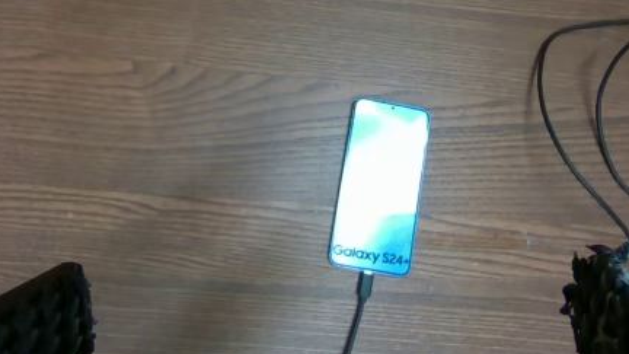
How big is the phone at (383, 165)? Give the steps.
True size ≈ 15.6 cm
Endpoints: (368, 269), (393, 104)
Apparent size = √((393 − 368)² + (269 − 104)²) = 167 px
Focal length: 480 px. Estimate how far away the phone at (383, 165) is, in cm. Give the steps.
Depth = focal length × true size / apparent size = 480 × 15.6 / 167 = 44.8 cm
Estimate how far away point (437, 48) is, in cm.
48.3
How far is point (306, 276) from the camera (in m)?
0.428
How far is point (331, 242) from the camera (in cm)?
43.0
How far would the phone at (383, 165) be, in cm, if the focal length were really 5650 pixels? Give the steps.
Depth = focal length × true size / apparent size = 5650 × 15.6 / 167 = 527.8 cm
